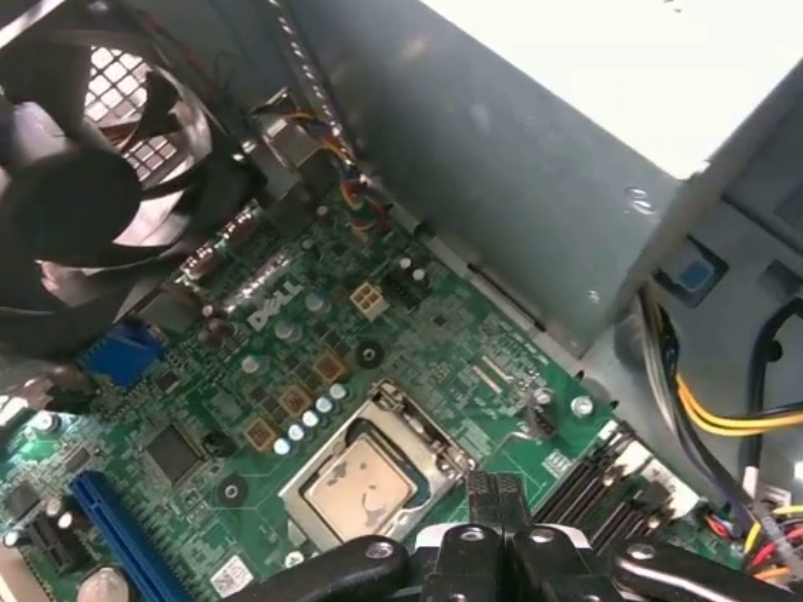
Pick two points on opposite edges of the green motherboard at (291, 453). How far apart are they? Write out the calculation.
Real size ≈ 16.3 cm
Opposite edges: (166, 563), (478, 291)
Apparent size = sqrt((478 - 166)^2 + (563 - 291)^2) = 414 px
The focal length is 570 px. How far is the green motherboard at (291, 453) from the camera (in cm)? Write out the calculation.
Depth = focal length * real size / apparent size = 570 * 16.3 / 414 = 22.4 cm
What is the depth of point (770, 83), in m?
0.096
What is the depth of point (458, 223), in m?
0.217
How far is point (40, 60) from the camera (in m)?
0.134
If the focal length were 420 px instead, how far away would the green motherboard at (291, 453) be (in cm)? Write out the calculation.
Depth = focal length * real size / apparent size = 420 * 16.3 / 414 = 16.5 cm
